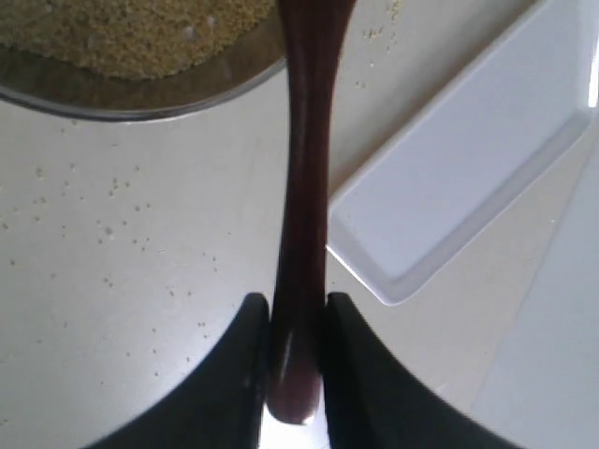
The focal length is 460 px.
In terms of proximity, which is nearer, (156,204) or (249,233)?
(156,204)

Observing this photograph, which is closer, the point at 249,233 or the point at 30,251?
the point at 30,251

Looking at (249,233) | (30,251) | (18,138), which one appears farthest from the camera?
(249,233)

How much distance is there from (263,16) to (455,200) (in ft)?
0.945

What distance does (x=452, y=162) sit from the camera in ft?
1.166

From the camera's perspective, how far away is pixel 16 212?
0.638ft

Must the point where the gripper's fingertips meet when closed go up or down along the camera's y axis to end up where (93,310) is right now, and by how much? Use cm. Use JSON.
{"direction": "down", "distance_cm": 2.4}

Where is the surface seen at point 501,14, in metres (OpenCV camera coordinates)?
(0.126, -0.118, 0.288)

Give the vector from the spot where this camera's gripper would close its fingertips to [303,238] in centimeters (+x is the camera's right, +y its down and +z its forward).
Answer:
(0.2, -2.4, -1.3)

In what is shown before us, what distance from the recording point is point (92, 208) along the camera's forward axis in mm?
212

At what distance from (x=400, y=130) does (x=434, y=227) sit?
0.456 ft

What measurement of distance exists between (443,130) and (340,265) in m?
0.125

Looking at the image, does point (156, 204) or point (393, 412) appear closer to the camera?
point (393, 412)

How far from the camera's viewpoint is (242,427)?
66mm

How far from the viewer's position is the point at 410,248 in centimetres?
40.2

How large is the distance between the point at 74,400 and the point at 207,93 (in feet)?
0.763

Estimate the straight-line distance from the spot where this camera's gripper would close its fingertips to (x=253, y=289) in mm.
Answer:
198

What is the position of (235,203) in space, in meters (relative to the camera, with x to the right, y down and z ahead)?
(-0.035, -0.001, 0.259)

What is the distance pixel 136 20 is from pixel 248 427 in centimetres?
11.3

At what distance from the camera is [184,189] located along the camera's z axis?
9.23 inches

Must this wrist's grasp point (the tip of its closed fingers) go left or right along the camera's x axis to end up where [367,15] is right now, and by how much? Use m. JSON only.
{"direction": "right", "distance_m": 0.036}

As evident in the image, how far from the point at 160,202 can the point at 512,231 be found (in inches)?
16.10

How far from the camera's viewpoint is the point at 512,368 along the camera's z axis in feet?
2.533

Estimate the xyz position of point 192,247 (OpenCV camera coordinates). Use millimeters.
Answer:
(-59, 24, 260)

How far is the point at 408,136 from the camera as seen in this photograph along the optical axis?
0.991ft

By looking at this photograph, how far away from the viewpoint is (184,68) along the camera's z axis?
14.6 centimetres

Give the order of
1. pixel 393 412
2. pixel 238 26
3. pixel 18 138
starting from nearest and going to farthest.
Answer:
1. pixel 393 412
2. pixel 238 26
3. pixel 18 138
